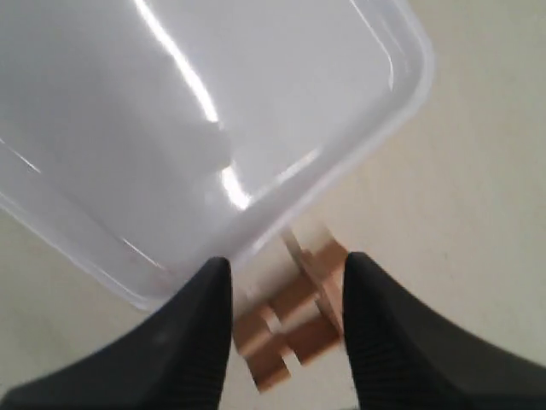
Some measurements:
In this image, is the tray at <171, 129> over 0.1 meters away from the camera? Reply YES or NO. YES
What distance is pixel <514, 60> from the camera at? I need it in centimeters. 24.4
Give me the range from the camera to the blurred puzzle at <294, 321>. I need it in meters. 0.241
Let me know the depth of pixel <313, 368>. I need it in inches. 10.0
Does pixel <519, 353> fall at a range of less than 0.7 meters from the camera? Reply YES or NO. YES
